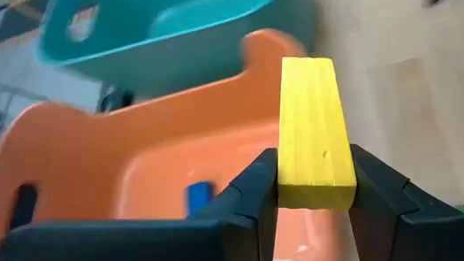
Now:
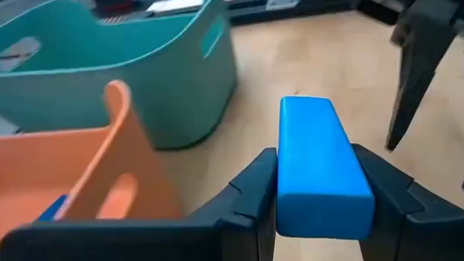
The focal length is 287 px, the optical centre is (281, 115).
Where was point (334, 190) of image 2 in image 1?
moved
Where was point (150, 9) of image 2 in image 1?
out of view
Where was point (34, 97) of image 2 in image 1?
[153, 61]
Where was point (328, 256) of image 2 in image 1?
out of view
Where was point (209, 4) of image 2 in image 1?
out of view
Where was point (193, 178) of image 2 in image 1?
hidden
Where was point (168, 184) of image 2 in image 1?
hidden
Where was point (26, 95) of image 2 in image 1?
[144, 61]
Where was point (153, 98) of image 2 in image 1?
hidden
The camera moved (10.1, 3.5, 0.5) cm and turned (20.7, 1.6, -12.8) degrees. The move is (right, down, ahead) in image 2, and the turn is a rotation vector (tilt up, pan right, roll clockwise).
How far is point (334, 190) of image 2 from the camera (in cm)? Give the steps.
In image 1: it moved, so can't triangulate
Depth ≈ 7.1 cm
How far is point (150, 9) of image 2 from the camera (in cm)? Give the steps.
In image 1: out of view, so can't triangulate
Depth ≈ 60.9 cm
